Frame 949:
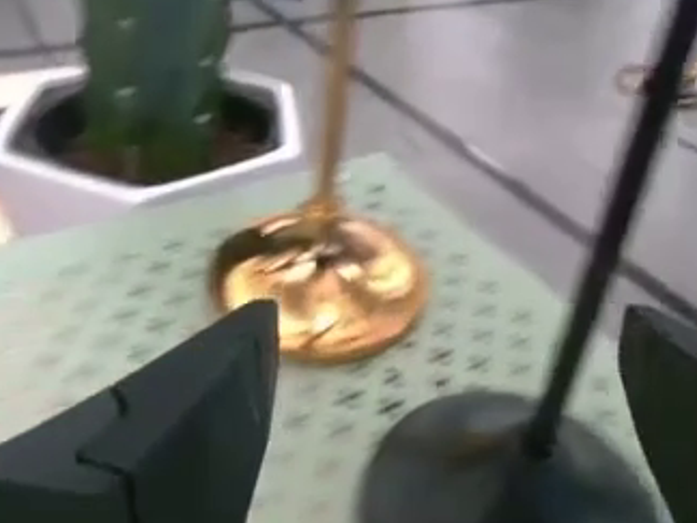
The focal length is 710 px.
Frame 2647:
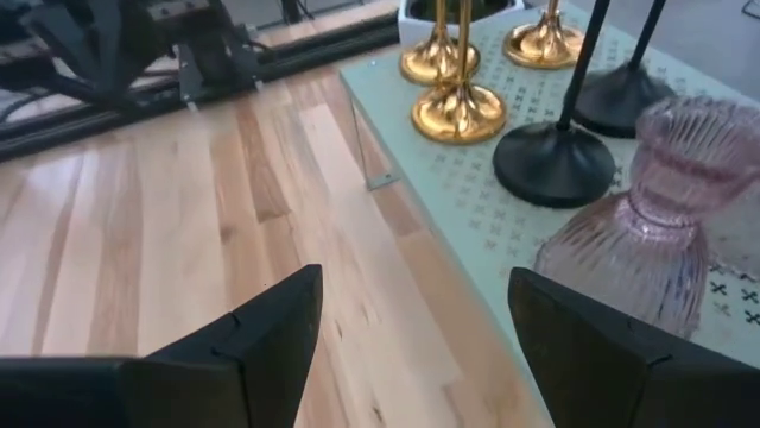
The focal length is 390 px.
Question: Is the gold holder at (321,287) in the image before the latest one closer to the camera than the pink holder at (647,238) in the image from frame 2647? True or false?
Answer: False.

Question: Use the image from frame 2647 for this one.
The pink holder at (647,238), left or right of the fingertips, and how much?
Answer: 3.3 inches to the right.

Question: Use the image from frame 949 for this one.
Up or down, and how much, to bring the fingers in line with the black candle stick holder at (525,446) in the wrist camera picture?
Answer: 1.5 inches down.

